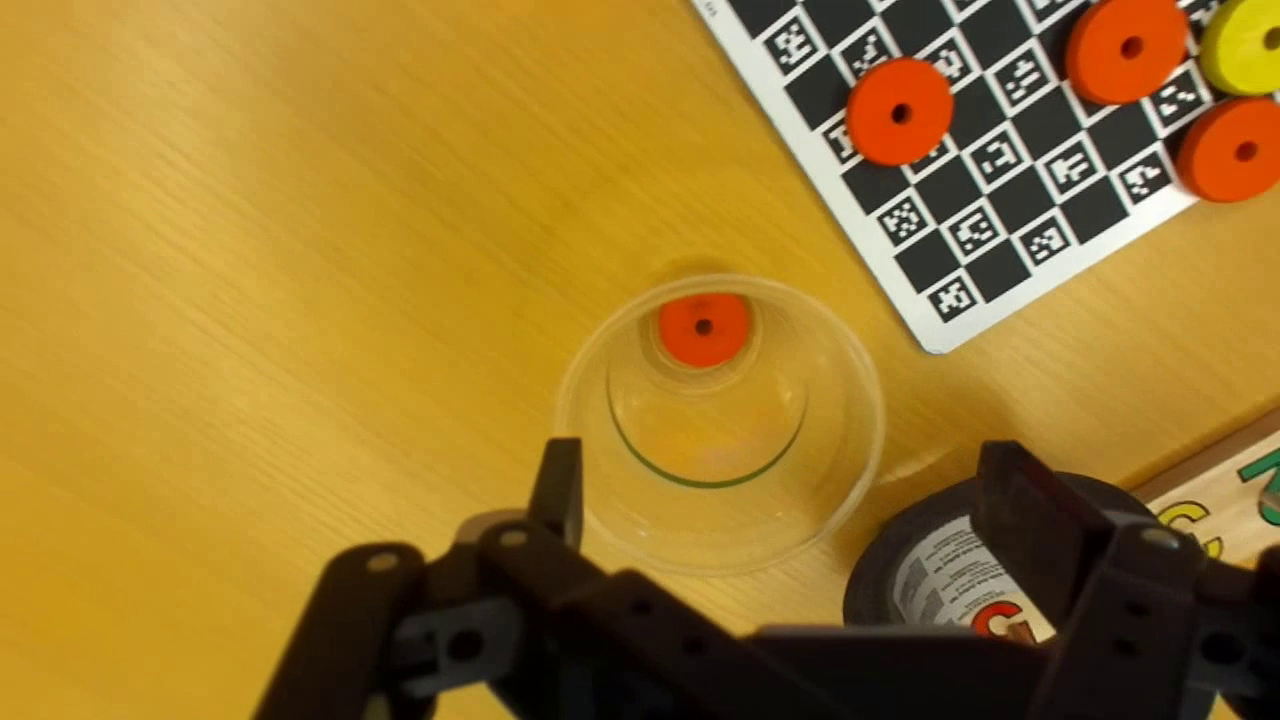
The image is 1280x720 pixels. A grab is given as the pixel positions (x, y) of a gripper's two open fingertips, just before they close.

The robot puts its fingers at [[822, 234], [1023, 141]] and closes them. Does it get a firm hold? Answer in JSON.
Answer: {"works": false, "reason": "misses"}

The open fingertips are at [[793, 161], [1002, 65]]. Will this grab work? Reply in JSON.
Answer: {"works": true}

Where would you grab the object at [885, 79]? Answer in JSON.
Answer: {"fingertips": [[866, 188], [924, 28]]}

